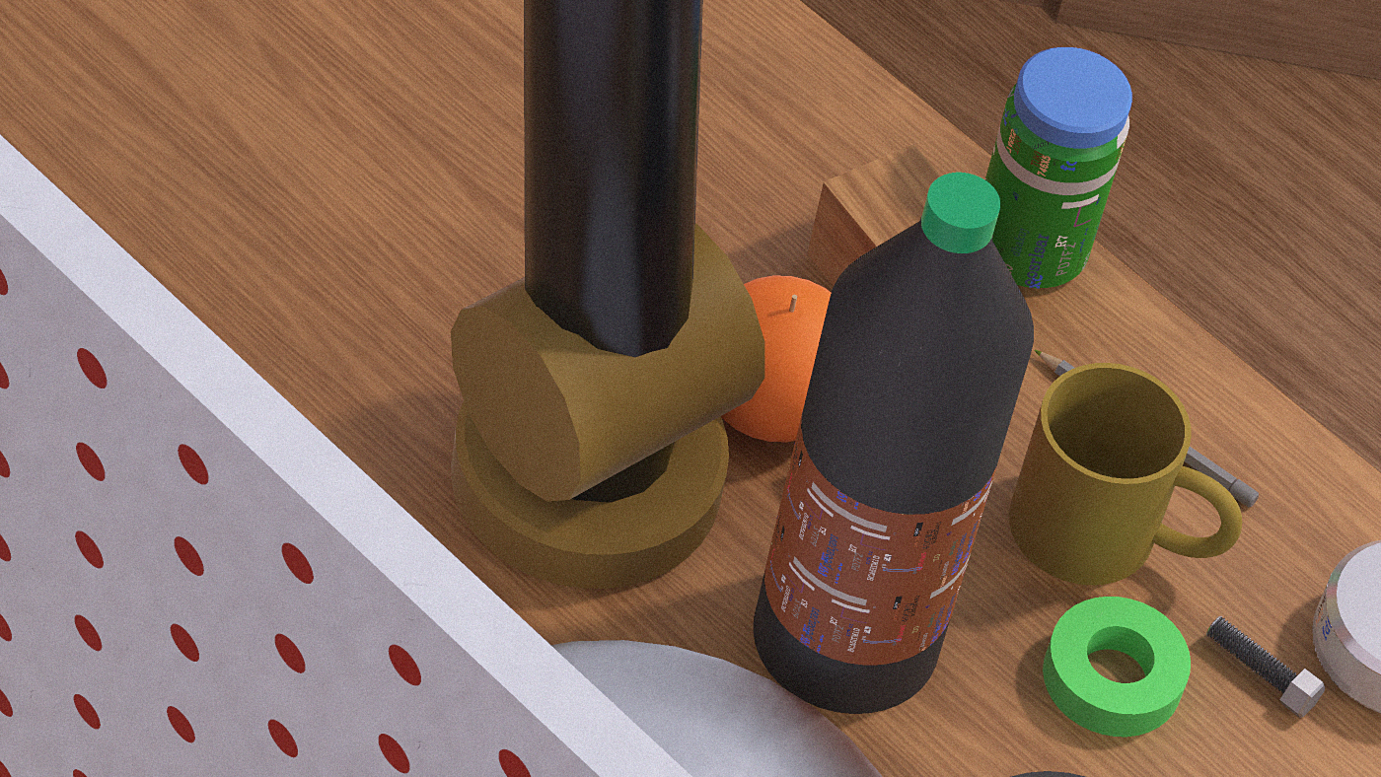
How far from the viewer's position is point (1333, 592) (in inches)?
74.89

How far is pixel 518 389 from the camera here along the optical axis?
1820 millimetres

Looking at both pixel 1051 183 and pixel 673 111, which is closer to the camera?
pixel 673 111

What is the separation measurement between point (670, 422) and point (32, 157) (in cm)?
38.7

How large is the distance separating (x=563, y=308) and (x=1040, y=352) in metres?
0.316

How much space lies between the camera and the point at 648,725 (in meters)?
1.838

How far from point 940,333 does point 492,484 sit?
0.290m

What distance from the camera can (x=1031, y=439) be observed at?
1907 millimetres

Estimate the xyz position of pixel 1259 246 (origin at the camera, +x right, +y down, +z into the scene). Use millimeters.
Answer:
(428, -107, 3062)

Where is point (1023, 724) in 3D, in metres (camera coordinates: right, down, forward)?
(0.153, 0.155, 1.875)

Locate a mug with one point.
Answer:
(1102, 511)

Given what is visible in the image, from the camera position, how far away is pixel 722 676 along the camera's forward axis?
6.067ft

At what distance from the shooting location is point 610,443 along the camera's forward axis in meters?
1.809

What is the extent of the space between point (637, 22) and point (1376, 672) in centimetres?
48.8

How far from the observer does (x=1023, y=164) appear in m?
1.971

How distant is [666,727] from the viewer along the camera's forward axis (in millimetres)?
1838

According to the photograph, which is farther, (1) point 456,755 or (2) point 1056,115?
(2) point 1056,115

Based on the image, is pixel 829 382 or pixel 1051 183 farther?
pixel 1051 183
